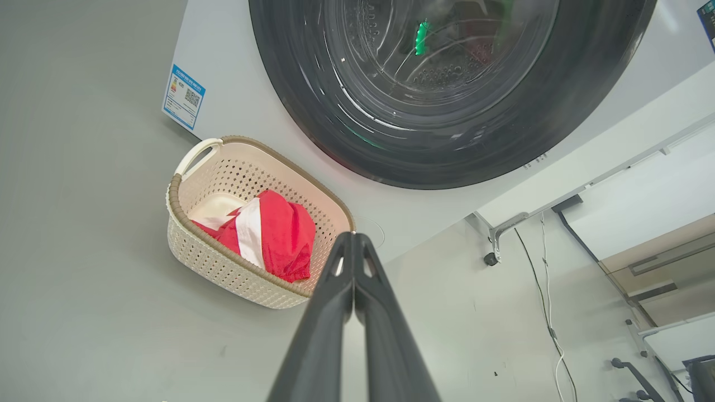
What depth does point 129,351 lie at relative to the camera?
0.33 metres

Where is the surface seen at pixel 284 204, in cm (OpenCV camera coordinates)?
(-11.7, 1.3, 44.3)

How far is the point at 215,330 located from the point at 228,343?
1.01 inches

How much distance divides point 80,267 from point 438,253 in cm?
85.5

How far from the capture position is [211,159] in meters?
0.42

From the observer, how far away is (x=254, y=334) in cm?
42.5

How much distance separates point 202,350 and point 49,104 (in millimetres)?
467

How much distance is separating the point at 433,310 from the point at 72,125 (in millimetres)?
845

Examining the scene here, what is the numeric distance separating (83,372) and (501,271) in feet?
4.24

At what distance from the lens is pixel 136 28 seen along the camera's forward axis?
629 millimetres

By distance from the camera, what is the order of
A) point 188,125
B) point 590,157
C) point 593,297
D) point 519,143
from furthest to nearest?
1. point 593,297
2. point 590,157
3. point 188,125
4. point 519,143

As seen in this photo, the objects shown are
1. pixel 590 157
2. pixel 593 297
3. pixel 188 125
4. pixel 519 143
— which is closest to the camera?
pixel 519 143

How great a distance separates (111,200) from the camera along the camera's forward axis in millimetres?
406

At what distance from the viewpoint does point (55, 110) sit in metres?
0.42

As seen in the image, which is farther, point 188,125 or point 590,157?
point 590,157

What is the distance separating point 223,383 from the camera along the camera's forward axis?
0.36 m

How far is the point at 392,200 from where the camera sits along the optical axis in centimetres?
51.4

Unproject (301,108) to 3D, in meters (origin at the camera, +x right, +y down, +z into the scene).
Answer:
(-0.083, -0.131, 0.410)

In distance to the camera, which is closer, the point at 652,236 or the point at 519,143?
the point at 519,143

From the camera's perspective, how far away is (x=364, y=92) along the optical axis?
0.43 meters

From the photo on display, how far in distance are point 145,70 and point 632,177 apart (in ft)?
10.71

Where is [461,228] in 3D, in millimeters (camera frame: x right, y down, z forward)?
(431, 136, 1149)

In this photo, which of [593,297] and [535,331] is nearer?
[535,331]
